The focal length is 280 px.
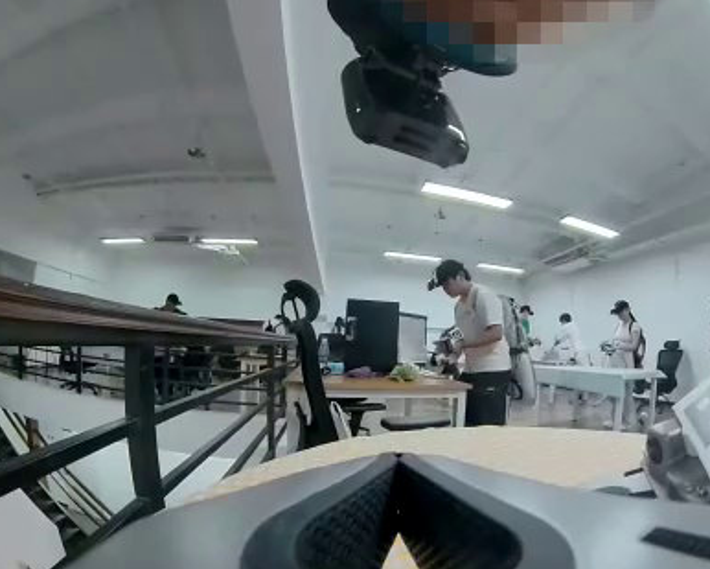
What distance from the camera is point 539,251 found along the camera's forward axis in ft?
17.41

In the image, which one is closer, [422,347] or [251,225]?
[422,347]

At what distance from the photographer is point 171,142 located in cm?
334.4

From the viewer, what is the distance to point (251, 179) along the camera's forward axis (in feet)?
13.17

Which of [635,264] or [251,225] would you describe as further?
[251,225]

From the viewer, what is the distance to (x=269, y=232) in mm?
5873

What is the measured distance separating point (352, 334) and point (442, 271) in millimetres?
838

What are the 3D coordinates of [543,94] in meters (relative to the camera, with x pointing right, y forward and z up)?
(1.880, 2.274, 2.077)

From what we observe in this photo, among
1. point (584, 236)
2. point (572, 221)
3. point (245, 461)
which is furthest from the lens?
point (584, 236)

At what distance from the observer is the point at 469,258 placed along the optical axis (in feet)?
18.81

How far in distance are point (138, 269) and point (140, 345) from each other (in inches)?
275.69

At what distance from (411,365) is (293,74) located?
1.69 m

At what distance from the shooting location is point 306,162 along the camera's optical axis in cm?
210.3

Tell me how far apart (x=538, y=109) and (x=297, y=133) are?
2.69m

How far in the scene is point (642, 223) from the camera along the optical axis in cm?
327.3

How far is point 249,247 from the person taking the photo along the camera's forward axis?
6105 millimetres

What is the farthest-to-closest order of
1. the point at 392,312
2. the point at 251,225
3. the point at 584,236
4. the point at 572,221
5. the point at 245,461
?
the point at 251,225
the point at 584,236
the point at 572,221
the point at 392,312
the point at 245,461

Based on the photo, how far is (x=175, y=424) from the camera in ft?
8.70

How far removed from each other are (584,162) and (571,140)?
0.54 metres

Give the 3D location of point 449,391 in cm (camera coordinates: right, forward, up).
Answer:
(50.6, 136.1, -57.4)

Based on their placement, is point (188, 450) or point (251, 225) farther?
point (251, 225)

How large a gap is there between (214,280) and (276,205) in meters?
2.43

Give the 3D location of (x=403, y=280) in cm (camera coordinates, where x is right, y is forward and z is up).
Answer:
(107.8, 611.3, 9.3)
